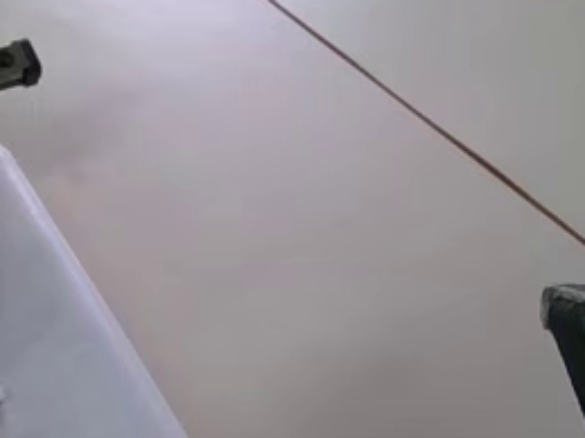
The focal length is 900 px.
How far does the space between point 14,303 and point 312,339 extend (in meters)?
0.10

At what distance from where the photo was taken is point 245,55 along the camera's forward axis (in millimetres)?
406

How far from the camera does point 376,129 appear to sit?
37.8cm

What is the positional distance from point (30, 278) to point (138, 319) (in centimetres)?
3.8

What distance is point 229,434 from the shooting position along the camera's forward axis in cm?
26.2

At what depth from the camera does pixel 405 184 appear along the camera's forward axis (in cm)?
35.7

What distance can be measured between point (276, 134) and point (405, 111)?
0.190 ft

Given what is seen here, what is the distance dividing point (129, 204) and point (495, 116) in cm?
16.3

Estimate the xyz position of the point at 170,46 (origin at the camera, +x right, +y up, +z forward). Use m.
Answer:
(-0.055, 0.077, 0.404)

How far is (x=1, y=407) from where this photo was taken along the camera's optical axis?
0.25 meters

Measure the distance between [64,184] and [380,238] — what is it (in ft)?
0.39

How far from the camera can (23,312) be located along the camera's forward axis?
0.28 metres

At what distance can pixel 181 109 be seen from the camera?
373 mm

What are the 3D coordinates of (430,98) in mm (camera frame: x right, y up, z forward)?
(58, 51, 397)

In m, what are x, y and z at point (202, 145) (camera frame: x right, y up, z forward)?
(-0.037, 0.029, 0.358)

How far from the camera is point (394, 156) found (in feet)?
1.20

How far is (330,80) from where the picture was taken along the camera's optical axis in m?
0.40
